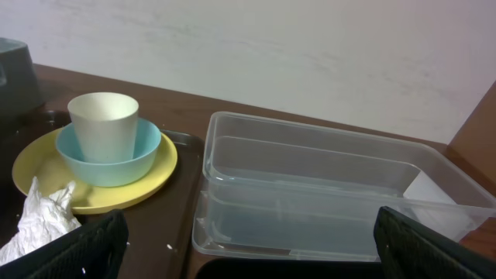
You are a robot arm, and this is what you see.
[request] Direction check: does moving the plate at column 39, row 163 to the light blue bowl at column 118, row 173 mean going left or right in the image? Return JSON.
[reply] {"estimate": "right"}
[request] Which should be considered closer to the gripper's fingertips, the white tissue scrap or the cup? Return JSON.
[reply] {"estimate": "white tissue scrap"}
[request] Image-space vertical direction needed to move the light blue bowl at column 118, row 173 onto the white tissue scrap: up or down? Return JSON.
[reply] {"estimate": "down"}
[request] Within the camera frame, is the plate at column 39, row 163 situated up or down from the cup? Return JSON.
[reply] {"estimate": "down"}
